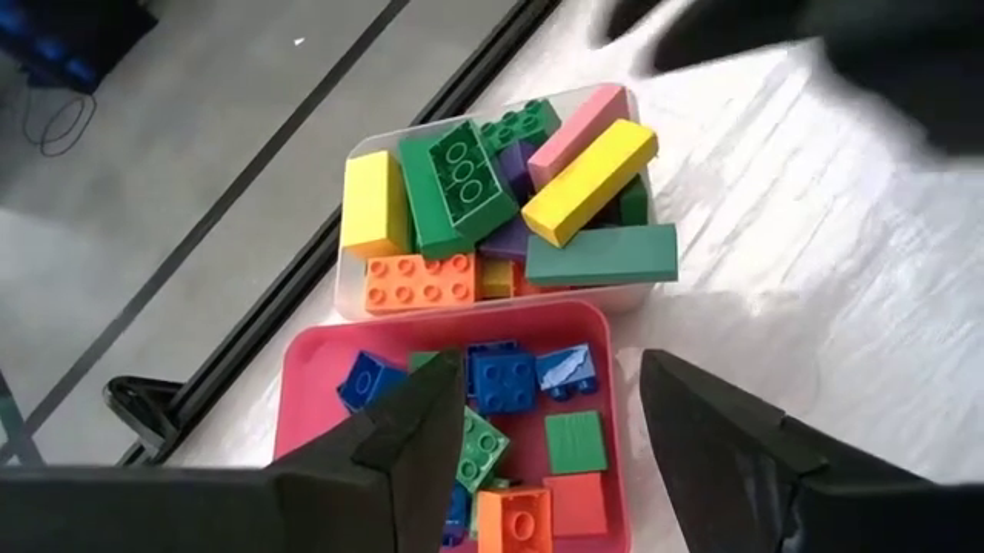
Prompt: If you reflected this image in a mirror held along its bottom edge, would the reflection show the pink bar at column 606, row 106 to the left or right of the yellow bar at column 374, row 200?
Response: Right

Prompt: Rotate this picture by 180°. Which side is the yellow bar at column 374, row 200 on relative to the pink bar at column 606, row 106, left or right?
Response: Right

